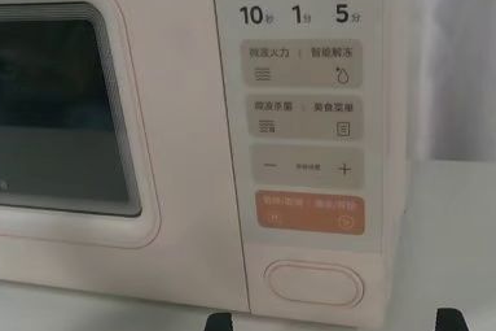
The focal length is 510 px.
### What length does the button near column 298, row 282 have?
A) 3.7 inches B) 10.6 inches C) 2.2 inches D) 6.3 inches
C) 2.2 inches

